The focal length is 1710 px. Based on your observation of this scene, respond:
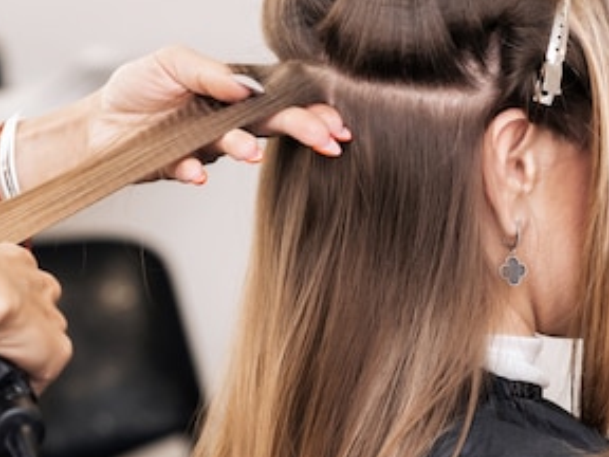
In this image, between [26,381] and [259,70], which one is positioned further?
[259,70]

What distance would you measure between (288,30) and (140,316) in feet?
5.14

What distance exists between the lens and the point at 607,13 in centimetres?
119

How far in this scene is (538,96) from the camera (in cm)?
118

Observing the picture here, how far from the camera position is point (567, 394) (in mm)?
1397

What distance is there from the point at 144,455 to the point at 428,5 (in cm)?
206

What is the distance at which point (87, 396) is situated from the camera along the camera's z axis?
8.92 feet

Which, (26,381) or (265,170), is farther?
(265,170)

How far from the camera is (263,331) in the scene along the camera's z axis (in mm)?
1274

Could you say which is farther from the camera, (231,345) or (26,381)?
(231,345)

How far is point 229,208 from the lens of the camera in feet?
10.2

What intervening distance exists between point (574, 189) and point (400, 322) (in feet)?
0.51

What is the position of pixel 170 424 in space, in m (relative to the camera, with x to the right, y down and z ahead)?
(-0.22, 0.31, 2.74)

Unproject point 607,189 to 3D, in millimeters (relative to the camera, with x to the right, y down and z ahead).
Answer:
(211, -27, 1197)

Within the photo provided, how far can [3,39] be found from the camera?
120 inches

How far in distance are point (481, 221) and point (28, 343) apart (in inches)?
16.5

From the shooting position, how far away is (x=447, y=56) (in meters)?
1.19

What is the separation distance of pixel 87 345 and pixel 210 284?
1.47 ft

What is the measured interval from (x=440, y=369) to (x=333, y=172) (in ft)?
0.53

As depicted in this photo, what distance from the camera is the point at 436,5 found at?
117cm

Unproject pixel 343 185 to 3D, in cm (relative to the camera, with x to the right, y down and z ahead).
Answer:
(3, -3, 123)
